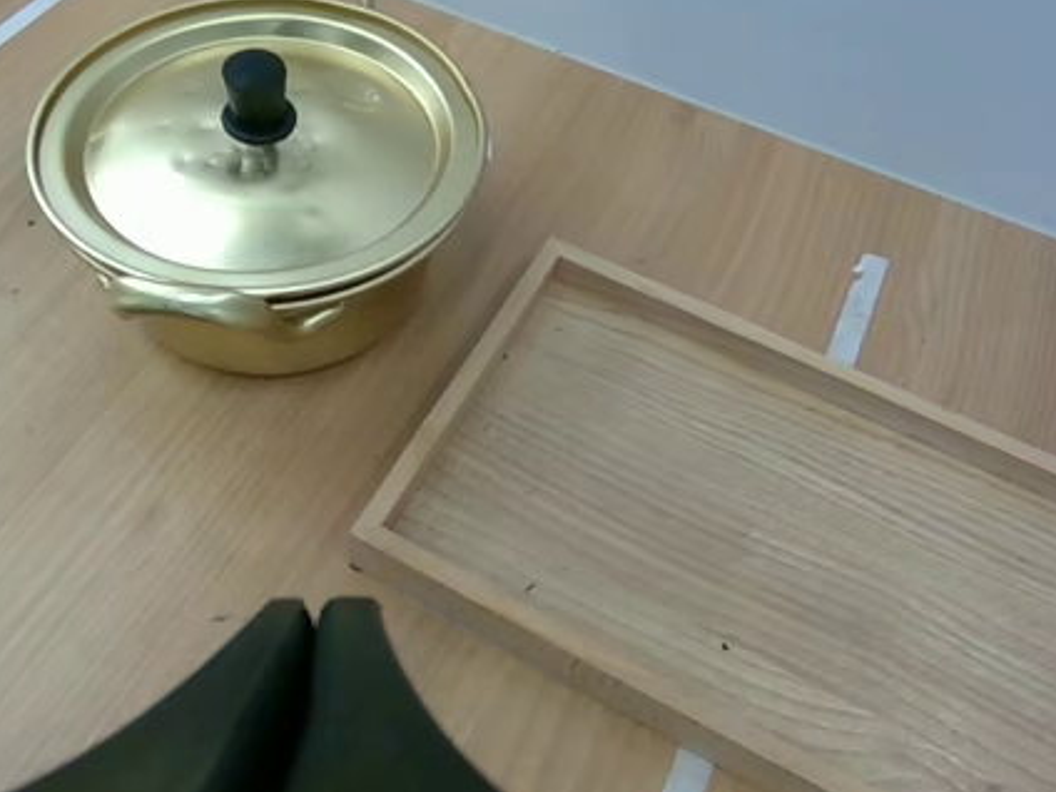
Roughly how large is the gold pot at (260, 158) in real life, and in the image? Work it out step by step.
Real size ≈ 16.5 cm
Edges: (160, 15), (387, 330)
Size in pixels = √((387 - 160)² + (330 - 15)²) = 388 px
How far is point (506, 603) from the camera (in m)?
0.313
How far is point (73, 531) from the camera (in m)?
0.345
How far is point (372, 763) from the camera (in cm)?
7.5
